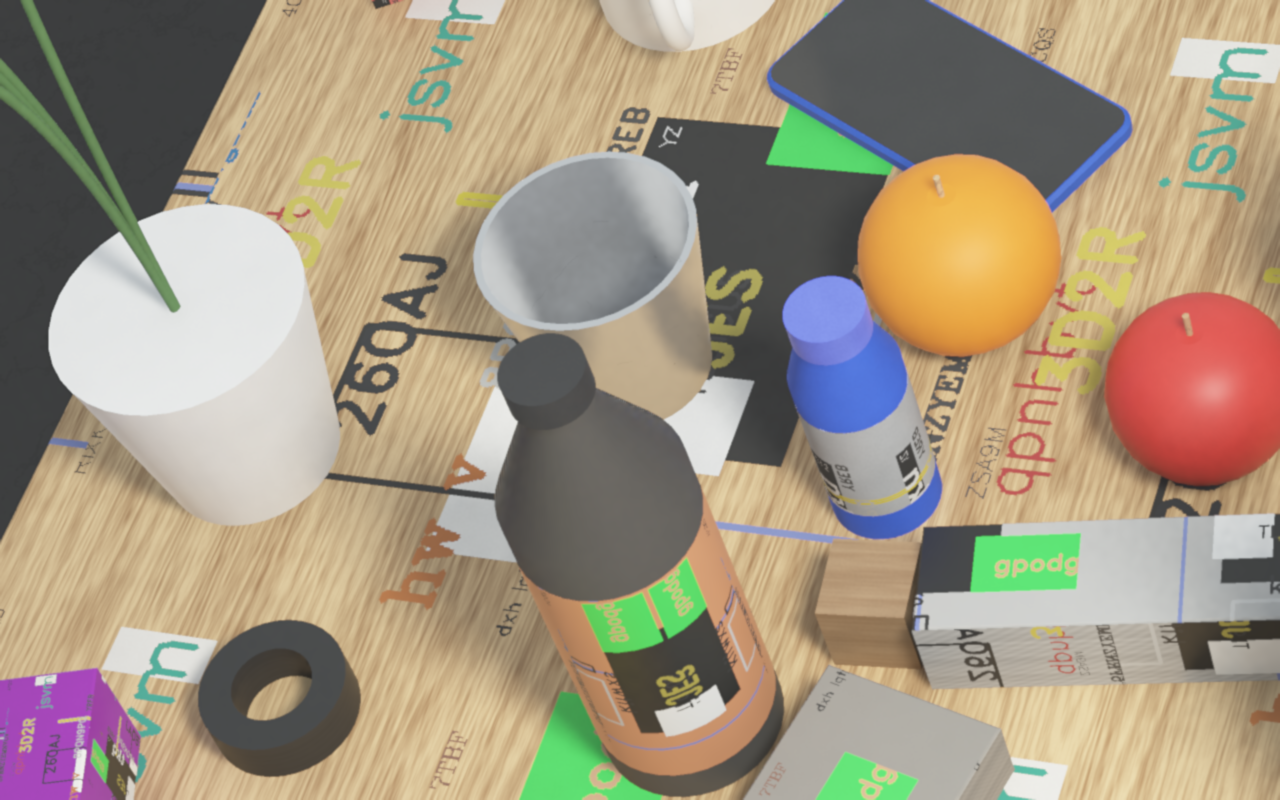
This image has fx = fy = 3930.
Okay, the cup seen at (599,267) versus the bottle seen at (632,577): which one's closer to the camera?
=> bottle
depth of the spot at (1224,613)
Measure in m. Digits only.
=> 1.36
Compare the depth of the spot at (52,376) and the phone seen at (947,94). Which is farther?
=> spot at (52,376)
How far is the cup seen at (599,267) to the phone seen at (947,94), in m? Digits only.
=> 0.16
Distance of the spot at (569,566) from the lens, in m? Digits only.
=> 1.31
At what distance from the camera does the spot at (989,527) appear, in m? Digits only.
=> 1.40
Range to the spot at (868,638), in m? Digits only.
=> 1.41
